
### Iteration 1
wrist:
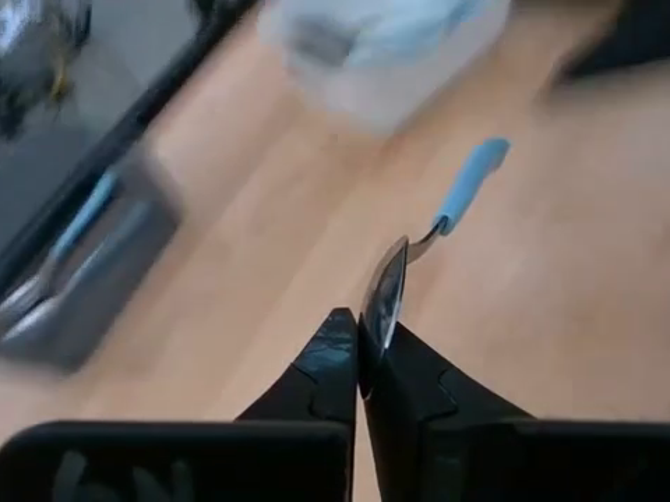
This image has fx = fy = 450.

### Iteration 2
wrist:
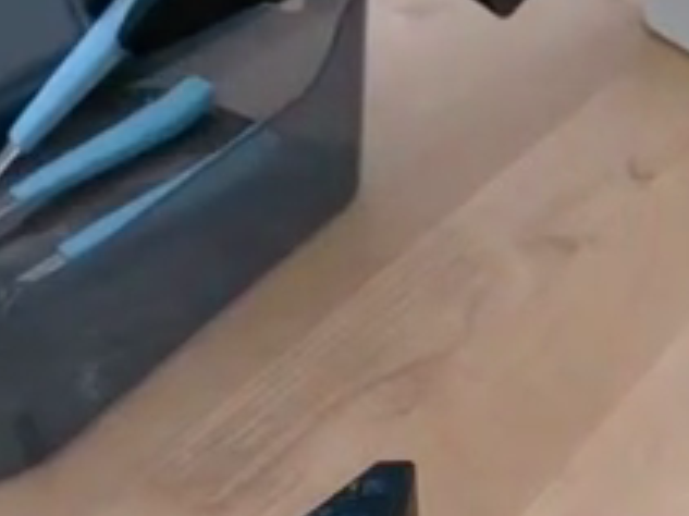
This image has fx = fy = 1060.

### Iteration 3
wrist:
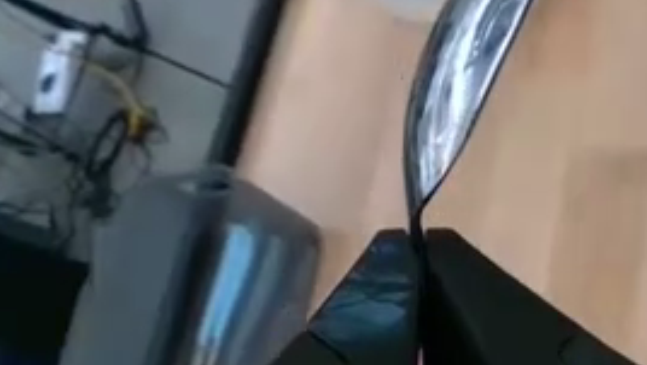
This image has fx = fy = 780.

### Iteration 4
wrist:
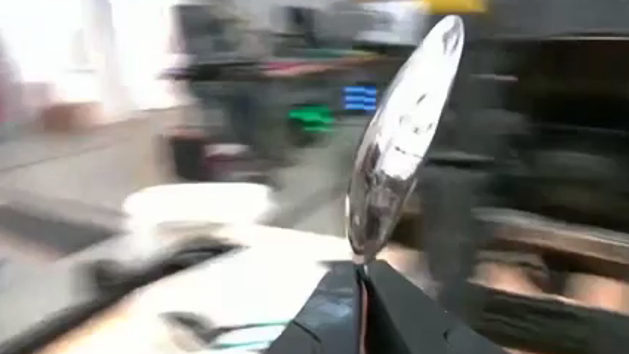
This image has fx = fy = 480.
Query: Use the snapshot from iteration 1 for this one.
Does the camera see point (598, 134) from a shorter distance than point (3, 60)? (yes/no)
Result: yes
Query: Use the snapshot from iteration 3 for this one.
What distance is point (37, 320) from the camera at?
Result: approximately 2.483 metres
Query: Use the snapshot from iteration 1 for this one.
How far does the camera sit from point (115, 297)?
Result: approximately 0.348 metres
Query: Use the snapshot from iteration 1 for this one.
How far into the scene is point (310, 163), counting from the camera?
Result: approximately 0.398 metres
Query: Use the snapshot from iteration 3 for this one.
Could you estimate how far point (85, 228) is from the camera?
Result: approximately 2.634 metres
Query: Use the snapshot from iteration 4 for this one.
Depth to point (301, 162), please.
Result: approximately 4.336 metres
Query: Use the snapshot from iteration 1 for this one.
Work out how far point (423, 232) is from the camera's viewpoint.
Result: approximately 0.337 metres
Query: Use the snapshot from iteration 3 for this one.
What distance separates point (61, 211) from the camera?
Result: approximately 2.816 metres
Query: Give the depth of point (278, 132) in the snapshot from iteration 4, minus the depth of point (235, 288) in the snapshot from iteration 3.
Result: 3.734 metres
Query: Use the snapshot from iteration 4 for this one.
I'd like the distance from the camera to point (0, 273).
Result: approximately 2.473 metres
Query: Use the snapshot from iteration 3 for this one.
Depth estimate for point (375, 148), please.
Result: approximately 0.522 metres
